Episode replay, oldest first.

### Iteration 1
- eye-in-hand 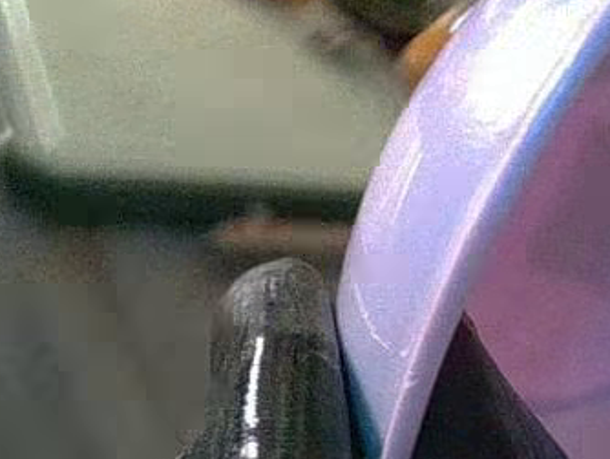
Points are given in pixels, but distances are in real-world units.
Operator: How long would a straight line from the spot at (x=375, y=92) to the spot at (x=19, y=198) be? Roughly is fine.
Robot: 233 millimeters
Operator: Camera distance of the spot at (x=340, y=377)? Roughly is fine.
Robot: 70 millimeters
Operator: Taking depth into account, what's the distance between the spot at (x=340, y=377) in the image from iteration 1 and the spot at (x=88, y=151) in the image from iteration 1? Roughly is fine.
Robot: 230 millimeters

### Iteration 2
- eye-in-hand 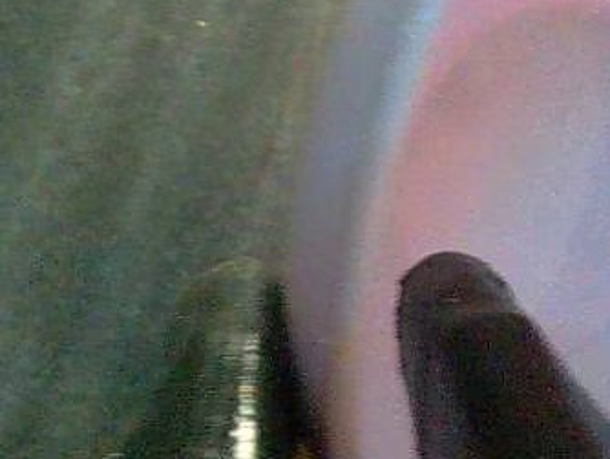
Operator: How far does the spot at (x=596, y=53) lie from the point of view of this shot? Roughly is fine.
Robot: 133 millimeters

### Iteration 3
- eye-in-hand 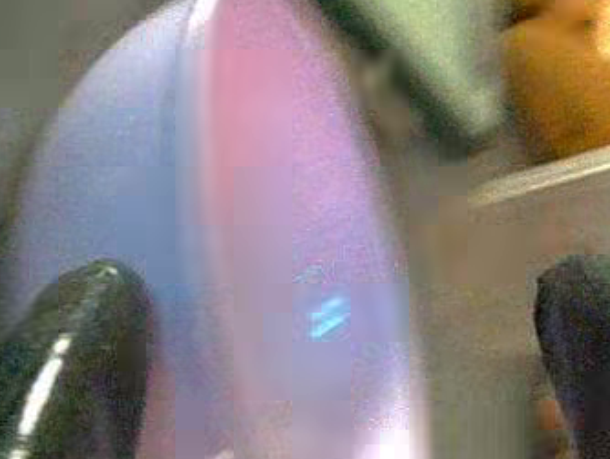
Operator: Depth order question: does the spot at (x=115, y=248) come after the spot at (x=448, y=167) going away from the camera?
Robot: nope
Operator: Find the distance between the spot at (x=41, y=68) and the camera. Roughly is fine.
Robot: 184 millimeters

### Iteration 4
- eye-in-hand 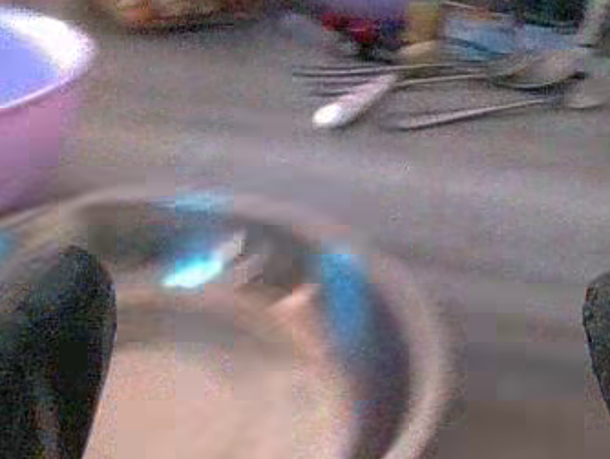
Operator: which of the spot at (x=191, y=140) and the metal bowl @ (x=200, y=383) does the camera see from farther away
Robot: the spot at (x=191, y=140)
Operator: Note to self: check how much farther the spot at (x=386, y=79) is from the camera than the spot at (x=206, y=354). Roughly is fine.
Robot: 238 millimeters
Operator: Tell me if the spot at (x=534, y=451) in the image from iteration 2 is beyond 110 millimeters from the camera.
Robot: nope
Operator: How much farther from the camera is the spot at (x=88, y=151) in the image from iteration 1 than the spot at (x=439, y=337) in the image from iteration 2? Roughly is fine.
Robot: 206 millimeters
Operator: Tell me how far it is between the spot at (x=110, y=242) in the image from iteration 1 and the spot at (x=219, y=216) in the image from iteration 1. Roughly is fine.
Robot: 49 millimeters
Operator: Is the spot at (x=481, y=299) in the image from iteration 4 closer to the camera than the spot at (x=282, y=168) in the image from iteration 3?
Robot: nope
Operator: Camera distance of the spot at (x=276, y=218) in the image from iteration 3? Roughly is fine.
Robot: 199 millimeters
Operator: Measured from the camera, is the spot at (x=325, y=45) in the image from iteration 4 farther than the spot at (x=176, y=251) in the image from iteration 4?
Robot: yep
